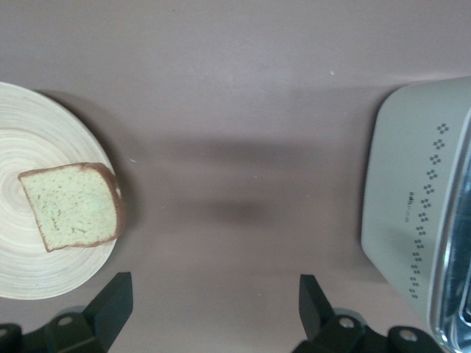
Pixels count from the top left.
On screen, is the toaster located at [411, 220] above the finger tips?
yes
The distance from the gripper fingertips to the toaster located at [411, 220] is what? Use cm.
21.0 centimetres
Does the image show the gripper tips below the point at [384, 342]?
no
